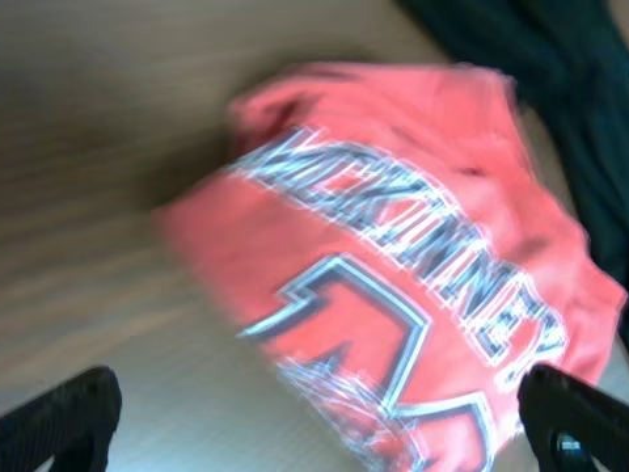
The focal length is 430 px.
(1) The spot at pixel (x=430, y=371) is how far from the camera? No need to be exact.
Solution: ~19 cm
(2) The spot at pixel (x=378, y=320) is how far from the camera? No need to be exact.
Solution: ~19 cm
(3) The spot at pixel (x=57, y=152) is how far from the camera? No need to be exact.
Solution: ~20 cm
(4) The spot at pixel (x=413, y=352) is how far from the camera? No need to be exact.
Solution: ~19 cm
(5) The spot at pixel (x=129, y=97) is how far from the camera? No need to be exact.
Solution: ~22 cm
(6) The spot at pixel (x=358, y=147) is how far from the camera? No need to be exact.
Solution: ~21 cm
